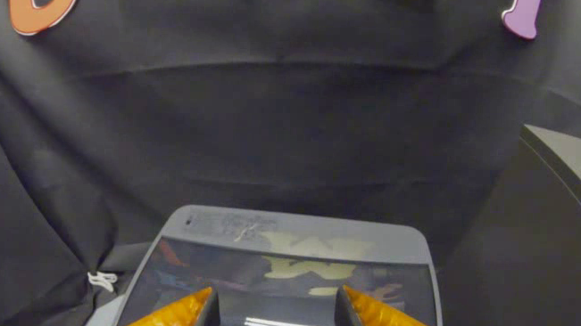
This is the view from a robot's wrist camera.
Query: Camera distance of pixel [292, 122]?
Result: 57.7cm
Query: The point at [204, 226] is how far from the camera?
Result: 32.3cm
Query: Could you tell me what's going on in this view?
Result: A gray-rimmed panel with a dark, shiny middle sits in front of a wrinkled black cloth. Orange gripper fingers reach in from the bottom, and parts of an orange shape and a purple shape show at the top corners. A small white item lies at the lower left, and a dark object with a gray edge is on the right.
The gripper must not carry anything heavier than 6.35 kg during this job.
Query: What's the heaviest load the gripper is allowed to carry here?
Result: The gripper may carry up to 6.35 kg.
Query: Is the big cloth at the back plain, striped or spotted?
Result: Plain
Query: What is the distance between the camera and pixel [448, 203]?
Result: 68.8cm
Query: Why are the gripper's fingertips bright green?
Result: They aren't green; the gripper's fingers are orange and dark.
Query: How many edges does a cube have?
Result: Twelve edges
